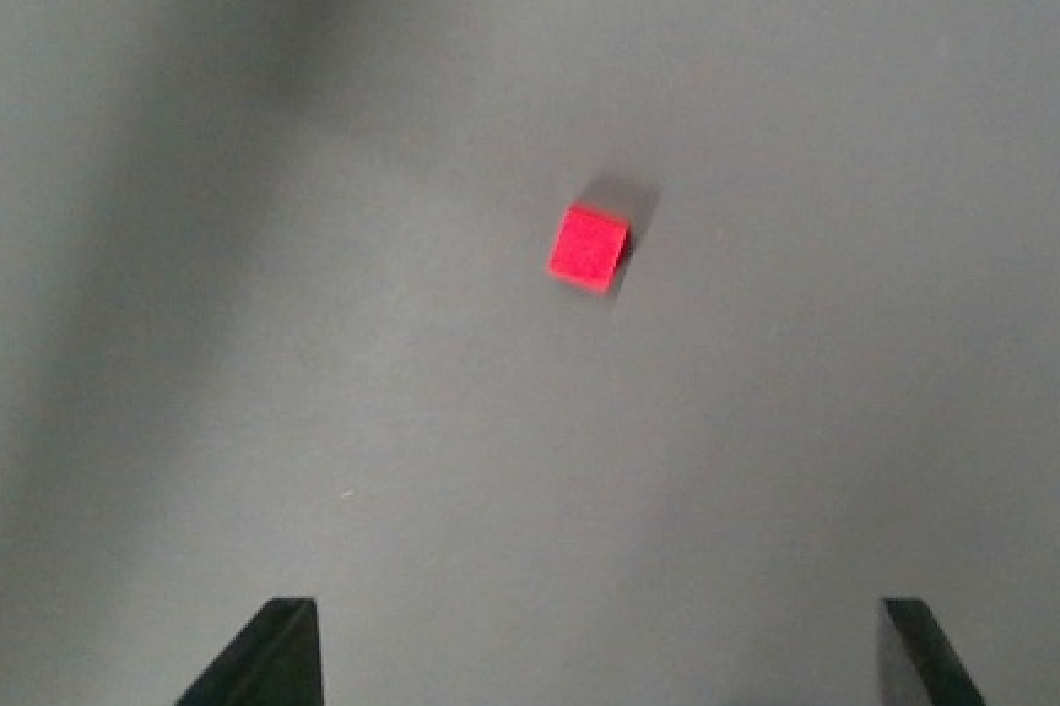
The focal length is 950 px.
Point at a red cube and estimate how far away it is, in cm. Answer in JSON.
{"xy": [590, 246], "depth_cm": 55.6}
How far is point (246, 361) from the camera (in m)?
0.596
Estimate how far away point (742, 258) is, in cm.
56.5
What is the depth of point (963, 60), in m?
0.531
